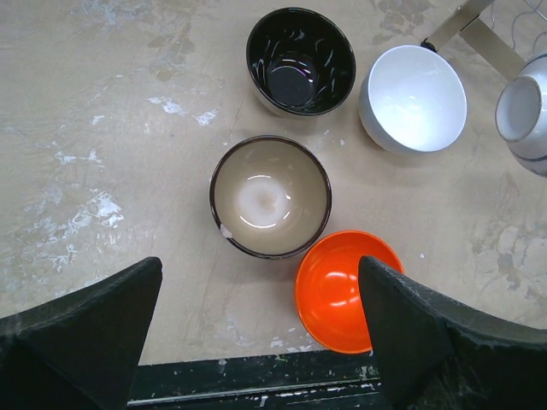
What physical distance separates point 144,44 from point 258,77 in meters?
0.130

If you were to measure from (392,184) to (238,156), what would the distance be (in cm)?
19.6

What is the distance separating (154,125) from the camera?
0.341 m

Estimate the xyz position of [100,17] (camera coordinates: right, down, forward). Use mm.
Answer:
(-185, -199, 343)

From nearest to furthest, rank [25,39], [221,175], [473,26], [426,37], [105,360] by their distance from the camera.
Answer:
[105,360]
[221,175]
[25,39]
[473,26]
[426,37]

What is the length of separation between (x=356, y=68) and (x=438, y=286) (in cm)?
28.1

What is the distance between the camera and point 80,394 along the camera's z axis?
9.0cm

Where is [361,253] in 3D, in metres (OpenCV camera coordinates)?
(0.085, 0.046, 0.335)

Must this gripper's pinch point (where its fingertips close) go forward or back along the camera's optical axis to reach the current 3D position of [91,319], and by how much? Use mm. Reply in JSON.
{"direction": "back", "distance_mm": 53}

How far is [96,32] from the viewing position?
340 millimetres

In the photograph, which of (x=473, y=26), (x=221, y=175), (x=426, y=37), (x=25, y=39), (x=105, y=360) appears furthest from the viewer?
(x=426, y=37)

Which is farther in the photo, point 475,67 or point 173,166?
point 475,67

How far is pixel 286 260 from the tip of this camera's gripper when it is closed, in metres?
0.209

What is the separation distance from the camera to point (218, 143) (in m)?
0.354

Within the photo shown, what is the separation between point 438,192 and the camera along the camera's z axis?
1.343 feet

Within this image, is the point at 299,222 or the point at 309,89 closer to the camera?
the point at 299,222

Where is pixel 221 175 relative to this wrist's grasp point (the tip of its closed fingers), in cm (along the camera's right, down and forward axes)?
(-4.2, -5.4, 15.0)

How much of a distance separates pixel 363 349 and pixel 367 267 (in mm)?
205

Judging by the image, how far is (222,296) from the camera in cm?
33.5

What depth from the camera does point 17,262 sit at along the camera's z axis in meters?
0.298

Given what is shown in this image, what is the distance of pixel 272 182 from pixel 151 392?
235mm

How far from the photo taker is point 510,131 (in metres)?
0.267

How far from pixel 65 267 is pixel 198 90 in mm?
220

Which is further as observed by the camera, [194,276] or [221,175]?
[194,276]

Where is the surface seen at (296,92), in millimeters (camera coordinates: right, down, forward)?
(20, -128, 369)

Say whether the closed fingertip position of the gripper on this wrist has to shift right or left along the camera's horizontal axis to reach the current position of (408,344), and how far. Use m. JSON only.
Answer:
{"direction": "right", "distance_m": 0.044}

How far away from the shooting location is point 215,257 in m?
0.338
